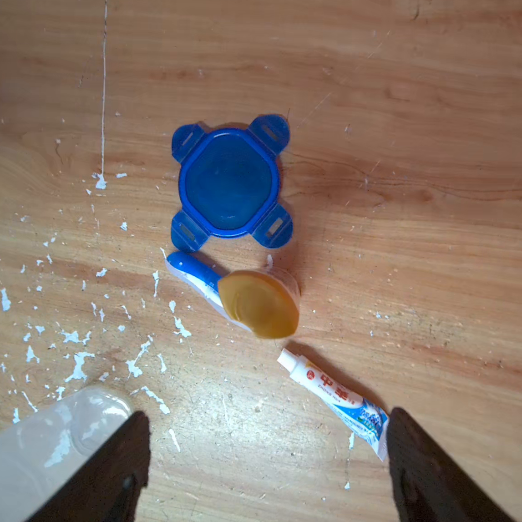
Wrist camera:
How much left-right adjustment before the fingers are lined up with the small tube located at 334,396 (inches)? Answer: Estimate: 1.9 inches right.
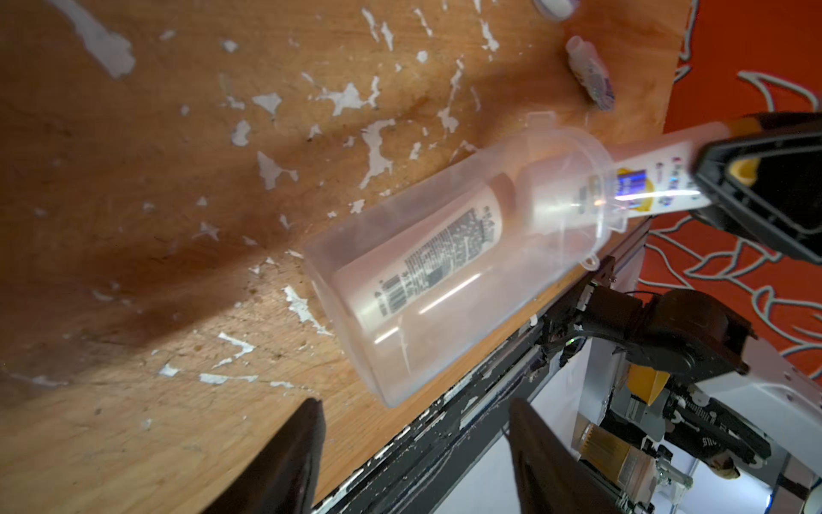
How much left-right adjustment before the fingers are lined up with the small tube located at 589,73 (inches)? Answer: Estimate: 5.7 inches right.
